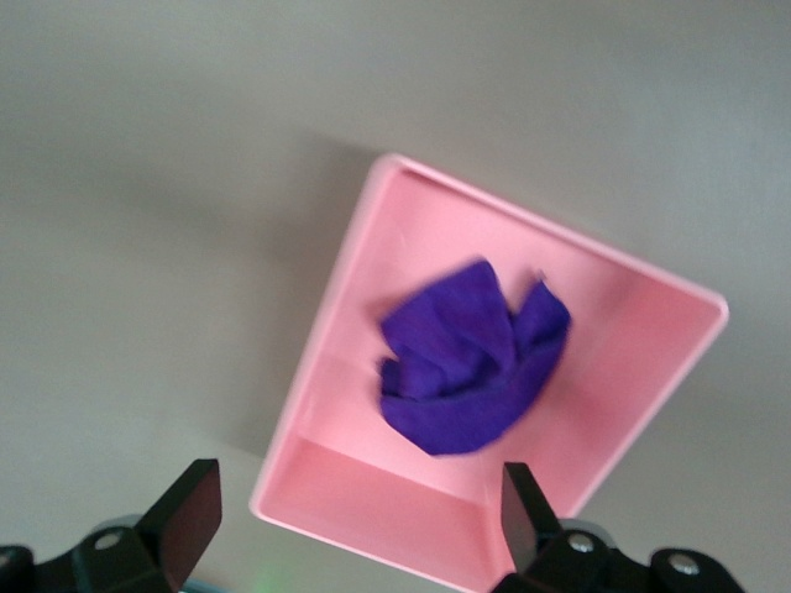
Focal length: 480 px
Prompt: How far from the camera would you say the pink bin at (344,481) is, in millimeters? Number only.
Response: 473

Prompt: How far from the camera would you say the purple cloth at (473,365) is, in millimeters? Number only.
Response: 420

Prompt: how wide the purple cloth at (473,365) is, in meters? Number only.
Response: 0.189

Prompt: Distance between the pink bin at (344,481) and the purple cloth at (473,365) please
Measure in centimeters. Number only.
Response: 18.0

